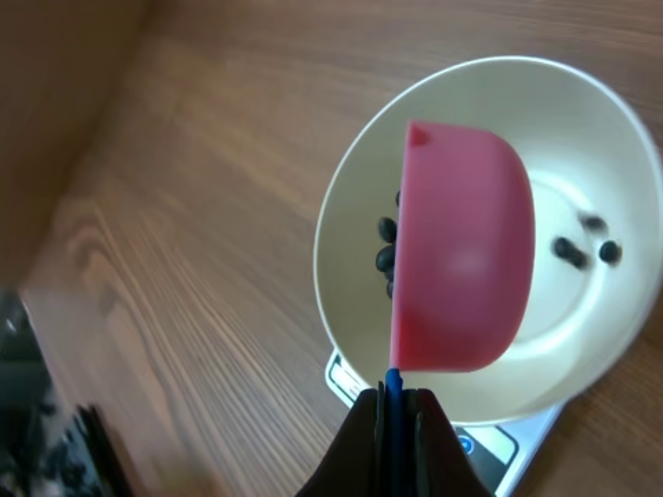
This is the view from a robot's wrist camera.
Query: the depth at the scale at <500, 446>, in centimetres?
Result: roughly 24.7 cm
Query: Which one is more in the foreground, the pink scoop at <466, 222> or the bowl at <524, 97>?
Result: the pink scoop
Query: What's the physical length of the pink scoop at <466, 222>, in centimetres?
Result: roughly 5.2 cm
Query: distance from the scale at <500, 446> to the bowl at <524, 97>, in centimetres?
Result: roughly 18.6 cm
